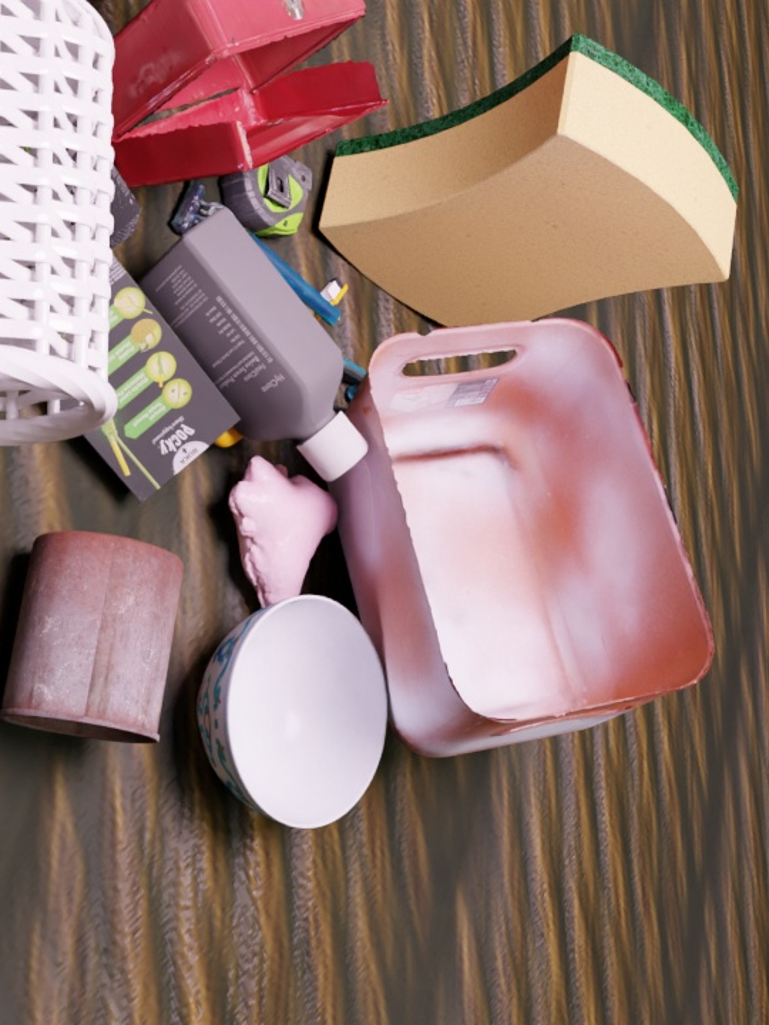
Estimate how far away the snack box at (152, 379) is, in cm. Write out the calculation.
Opposite edges: (111, 264), (237, 422)
Physical size parallel to the image plane ~ 12.0 cm
Apparent size = sqrt((237 - 111)**2 + (422 - 264)**2) = 202 px
Focal length ~ 1310 px
Distance = focal length * physical size / apparent size = 1310 * 12.0 / 202 = 77.8 cm
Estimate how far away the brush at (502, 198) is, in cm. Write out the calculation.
Opposite edges: (319, 229), (718, 150)
Physical size parallel to the image plane ~ 29.2 cm
Apparent size = sqrt((718 - 319)**2 + (229 - 150)**2) = 407 px
Distance = focal length * physical size / apparent size = 1310 * 29.2 / 407 = 94.0 cm
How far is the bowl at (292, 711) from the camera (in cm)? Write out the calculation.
Opposite edges: (302, 594), (302, 829)
Physical size parallel to the image plane ~ 15.1 cm
Apparent size = 829 - 594 = 235 px
Distance = focal length * physical size / apparent size = 1310 * 15.1 / 235 = 84.2 cm
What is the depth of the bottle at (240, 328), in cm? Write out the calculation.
Opposite edges: (183, 232), (349, 470)
Physical size parallel to the image plane ~ 18.2 cm
Apparent size = sqrt((349 - 183)**2 + (470 - 232)**2) = 290 px
Distance = focal length * physical size / apparent size = 1310 * 18.2 / 290 = 82.2 cm
